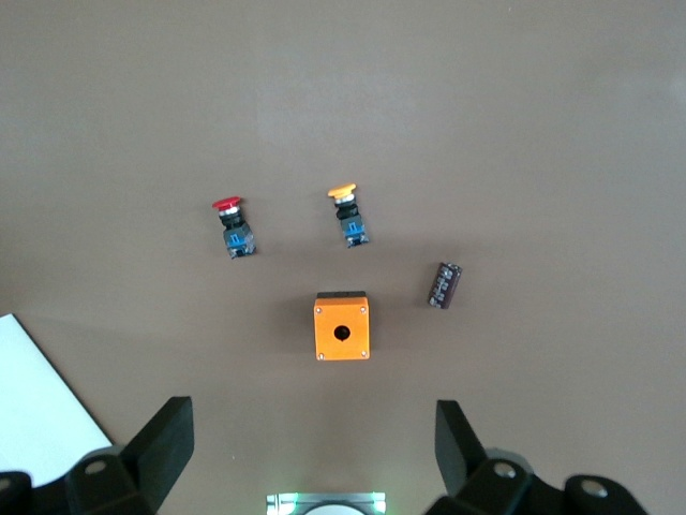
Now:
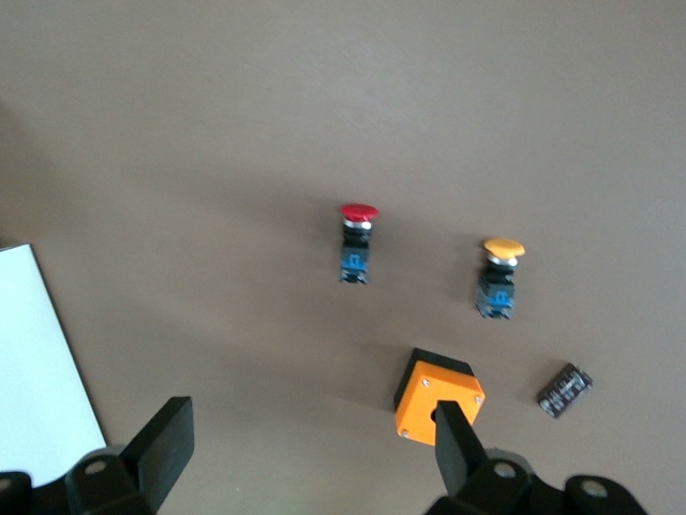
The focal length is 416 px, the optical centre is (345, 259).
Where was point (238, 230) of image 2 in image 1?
[152, 248]
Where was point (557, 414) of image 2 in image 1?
[444, 305]
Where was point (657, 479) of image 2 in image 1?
[558, 332]
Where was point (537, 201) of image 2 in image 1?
[356, 147]
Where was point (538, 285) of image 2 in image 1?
[388, 210]
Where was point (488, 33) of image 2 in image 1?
[267, 44]
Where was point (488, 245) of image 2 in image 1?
[330, 192]
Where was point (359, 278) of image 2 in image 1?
[245, 251]
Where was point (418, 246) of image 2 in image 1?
[285, 213]
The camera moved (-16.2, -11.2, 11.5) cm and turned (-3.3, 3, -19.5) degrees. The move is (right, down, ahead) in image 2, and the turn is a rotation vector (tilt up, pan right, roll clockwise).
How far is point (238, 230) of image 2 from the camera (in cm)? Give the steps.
Match in image 1: (152, 248)
Lens distortion: small
Without the rotation = (152, 248) rotated by (3.3, -3, 19.5) degrees = (143, 154)
Shift in x = 143 − 238 = -95 px
Pixels from centre = 143 − 345 = -202 px
Depth = (focal length × move right − pixels from centre × move ahead) ÷ shift = (416 × (-16.2) − (-202) × 11.5) ÷ (-95) = (-6739.2 − (-2323)) ÷ (-95) = -4416.2 ÷ (-95) = 46.5 cm
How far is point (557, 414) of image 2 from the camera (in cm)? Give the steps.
Match in image 1: (444, 305)
Lens distortion: small
Without the rotation = (444, 305) rotated by (3.3, -3, 19.5) degrees = (404, 307)
Shift in x = 404 − 557 = -153 px
Pixels from centre = 404 − 345 = 59 px
Depth = (focal length × move right − pixels from centre × move ahead) ÷ shift = (416 × (-16.2) − 59 × 11.5) ÷ (-153) = (-6739.2 − 678.5) ÷ (-153) = -7417.7 ÷ (-153) = 48.5 cm
